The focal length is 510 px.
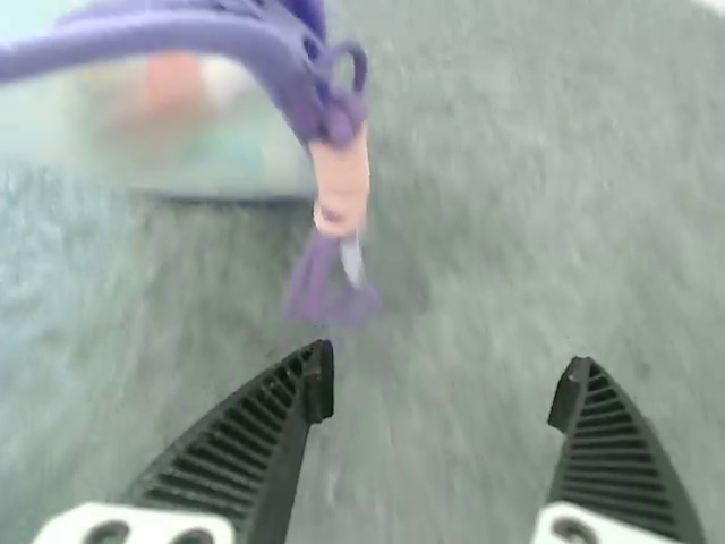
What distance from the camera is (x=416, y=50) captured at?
32.4 cm

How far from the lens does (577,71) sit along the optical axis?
1.063 ft

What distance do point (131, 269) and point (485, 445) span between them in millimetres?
199

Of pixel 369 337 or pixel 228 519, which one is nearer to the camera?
pixel 228 519

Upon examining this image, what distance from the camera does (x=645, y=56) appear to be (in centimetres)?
33.1

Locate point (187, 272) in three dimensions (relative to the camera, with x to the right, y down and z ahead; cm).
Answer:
(-9.7, 0.0, 26.7)

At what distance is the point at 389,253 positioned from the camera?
27.5 centimetres

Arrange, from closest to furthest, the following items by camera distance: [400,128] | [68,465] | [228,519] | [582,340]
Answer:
[228,519], [68,465], [582,340], [400,128]

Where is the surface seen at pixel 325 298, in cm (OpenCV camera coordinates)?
(-2.5, 1.3, 26.4)

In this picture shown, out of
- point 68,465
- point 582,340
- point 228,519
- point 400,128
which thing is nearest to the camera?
point 228,519

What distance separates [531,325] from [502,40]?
0.189 metres

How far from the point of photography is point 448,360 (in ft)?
0.840

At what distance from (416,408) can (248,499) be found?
171 millimetres

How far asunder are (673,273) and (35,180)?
0.353m

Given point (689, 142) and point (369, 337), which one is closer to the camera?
point (369, 337)

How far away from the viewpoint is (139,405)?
9.52 inches

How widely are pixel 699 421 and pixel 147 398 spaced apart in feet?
0.878

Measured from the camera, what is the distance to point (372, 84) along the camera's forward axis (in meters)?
0.313

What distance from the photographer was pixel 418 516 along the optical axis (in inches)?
9.04

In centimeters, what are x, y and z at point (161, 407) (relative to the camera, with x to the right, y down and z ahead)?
(-10.0, 6.3, 24.2)

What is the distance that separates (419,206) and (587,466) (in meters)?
0.212

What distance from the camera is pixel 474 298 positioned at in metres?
0.269

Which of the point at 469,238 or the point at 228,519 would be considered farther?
the point at 469,238
